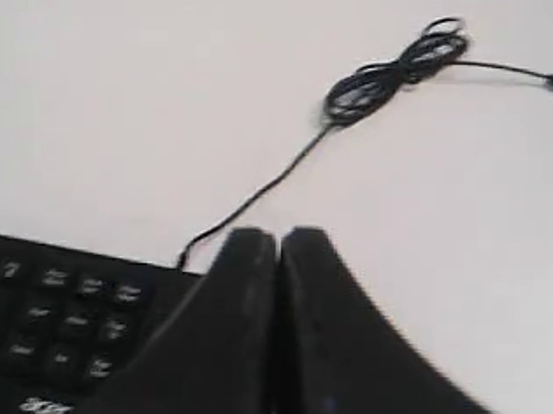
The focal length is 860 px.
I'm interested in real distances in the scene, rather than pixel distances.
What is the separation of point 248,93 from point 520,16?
0.613ft

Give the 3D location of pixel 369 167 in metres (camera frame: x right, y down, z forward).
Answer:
(0.052, -0.022, 0.486)

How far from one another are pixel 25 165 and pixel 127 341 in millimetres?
146

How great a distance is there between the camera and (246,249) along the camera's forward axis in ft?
0.354

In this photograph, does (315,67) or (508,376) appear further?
(315,67)

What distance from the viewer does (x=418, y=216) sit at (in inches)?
18.30

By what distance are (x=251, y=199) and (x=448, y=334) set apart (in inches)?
4.94

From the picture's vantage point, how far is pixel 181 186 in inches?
19.02

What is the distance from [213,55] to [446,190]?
174mm

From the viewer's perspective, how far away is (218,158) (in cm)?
49.4

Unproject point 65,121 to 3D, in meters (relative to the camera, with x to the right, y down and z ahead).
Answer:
(-0.126, -0.051, 0.516)

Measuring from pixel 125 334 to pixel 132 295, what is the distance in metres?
0.020

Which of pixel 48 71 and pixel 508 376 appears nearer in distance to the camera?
pixel 508 376

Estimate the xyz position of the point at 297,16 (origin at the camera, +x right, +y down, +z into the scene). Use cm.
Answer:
(1.4, -12.6, 56.5)

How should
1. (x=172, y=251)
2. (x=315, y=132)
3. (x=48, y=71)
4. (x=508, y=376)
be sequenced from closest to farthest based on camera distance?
(x=508, y=376), (x=172, y=251), (x=315, y=132), (x=48, y=71)

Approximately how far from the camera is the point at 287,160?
491mm

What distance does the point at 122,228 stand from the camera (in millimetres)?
468

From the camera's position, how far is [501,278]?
0.442 m

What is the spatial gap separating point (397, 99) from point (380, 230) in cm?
9.6

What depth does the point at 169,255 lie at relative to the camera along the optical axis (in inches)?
18.01

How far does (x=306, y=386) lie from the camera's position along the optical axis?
8.2 cm

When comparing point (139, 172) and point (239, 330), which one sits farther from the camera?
point (139, 172)

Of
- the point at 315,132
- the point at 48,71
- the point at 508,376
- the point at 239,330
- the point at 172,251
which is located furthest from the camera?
the point at 48,71
